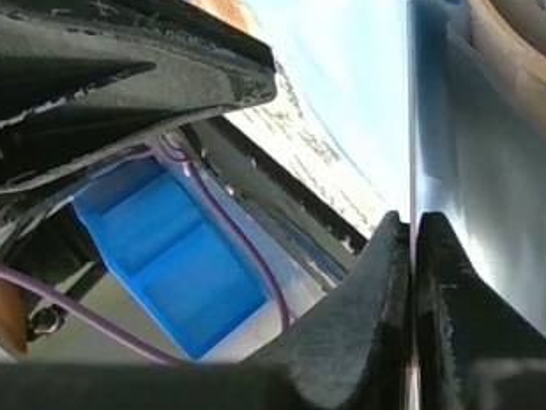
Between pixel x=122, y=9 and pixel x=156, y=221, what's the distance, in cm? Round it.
75 centimetres
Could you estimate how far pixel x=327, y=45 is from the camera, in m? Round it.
0.18 metres
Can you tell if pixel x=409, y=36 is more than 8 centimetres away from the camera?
yes
